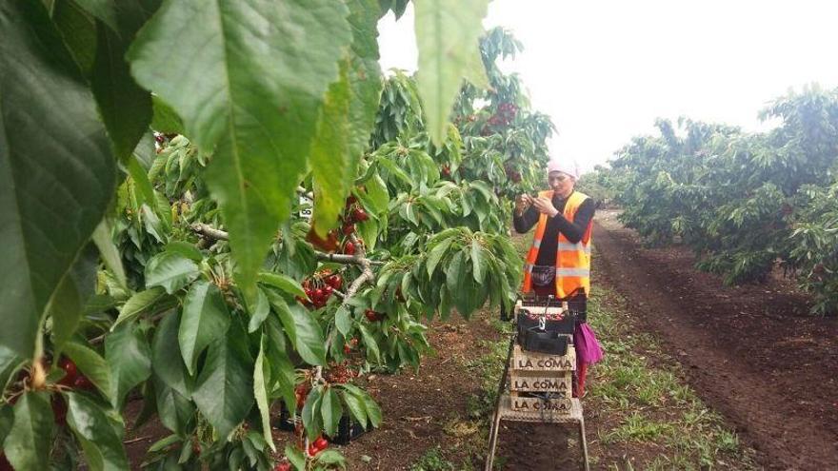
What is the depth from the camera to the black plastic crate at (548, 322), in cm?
343.0
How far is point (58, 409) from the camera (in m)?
1.146
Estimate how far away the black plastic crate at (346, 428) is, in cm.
396.5
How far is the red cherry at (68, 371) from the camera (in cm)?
112.8
